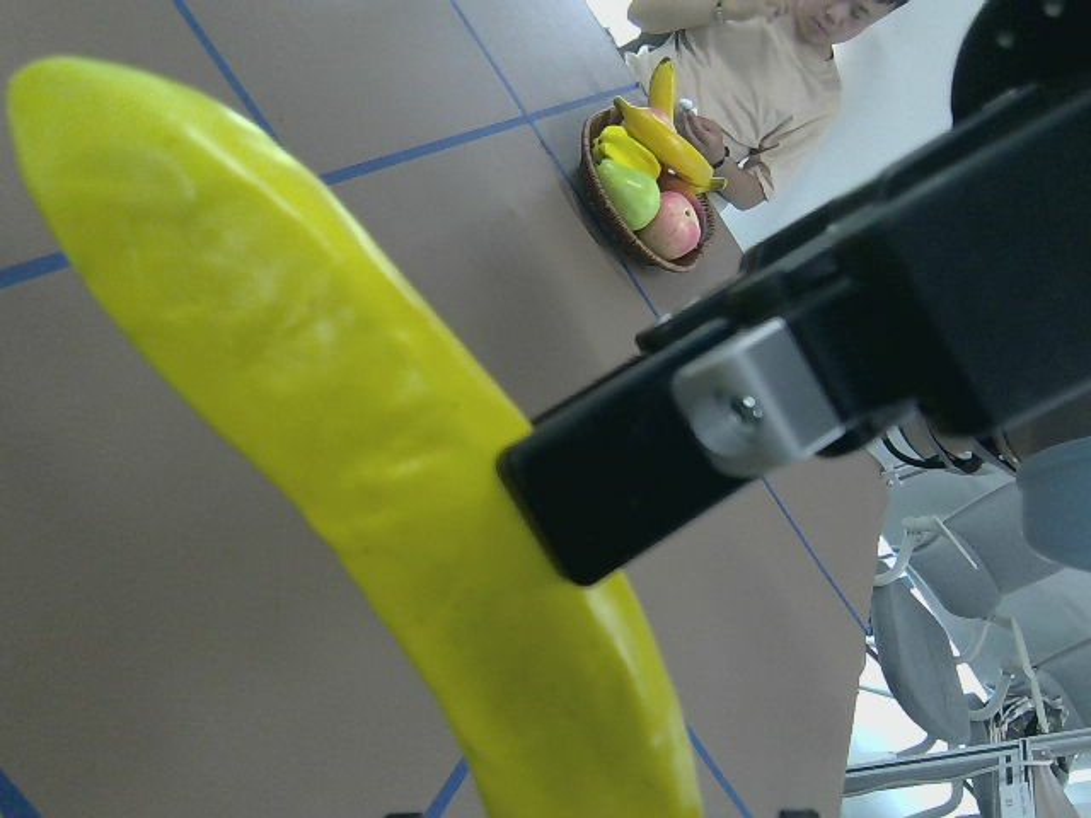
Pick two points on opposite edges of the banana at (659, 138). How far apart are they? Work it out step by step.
Actual size ≈ 15.8 cm
Edges: (617, 97), (708, 184)
Size in pixels = √((708 - 617)² + (184 - 97)²) = 126 px
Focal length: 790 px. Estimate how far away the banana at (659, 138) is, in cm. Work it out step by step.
Distance = focal length × actual size / size in pixels = 790 × 15.8 / 126 = 99.1 cm
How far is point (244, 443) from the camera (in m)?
0.126
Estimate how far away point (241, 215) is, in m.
0.117
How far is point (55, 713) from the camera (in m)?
0.367
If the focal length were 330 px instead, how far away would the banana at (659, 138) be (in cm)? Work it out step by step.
Distance = focal length × actual size / size in pixels = 330 × 15.8 / 126 = 41.4 cm
